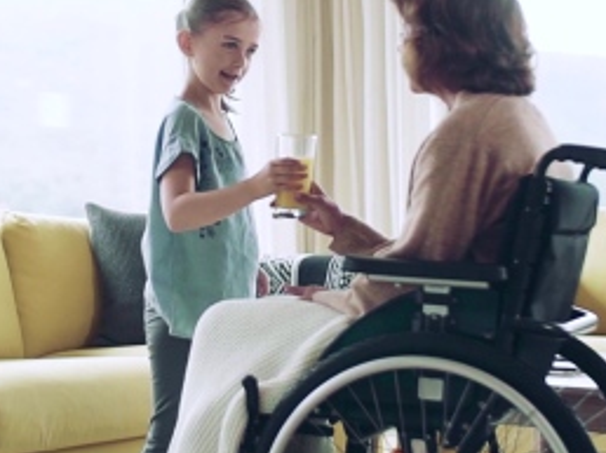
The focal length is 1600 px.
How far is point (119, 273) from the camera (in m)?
4.277
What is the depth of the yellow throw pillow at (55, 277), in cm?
421.9
